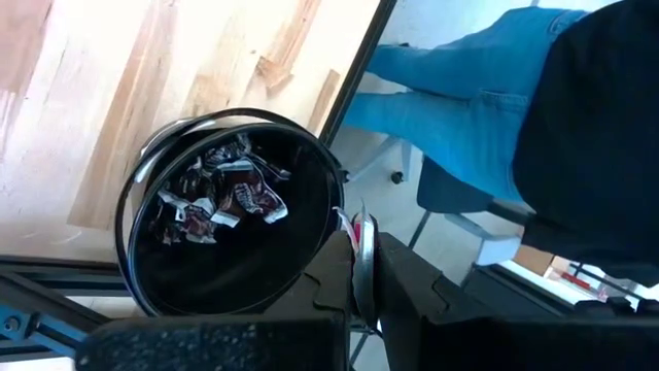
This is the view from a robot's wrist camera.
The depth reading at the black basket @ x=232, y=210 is 28.3 cm.
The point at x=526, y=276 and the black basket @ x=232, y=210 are 280.8 cm apart.
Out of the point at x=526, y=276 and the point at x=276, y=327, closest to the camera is the point at x=276, y=327.
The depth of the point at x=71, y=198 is 24.5 cm.
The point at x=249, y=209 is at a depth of 28.5 cm.
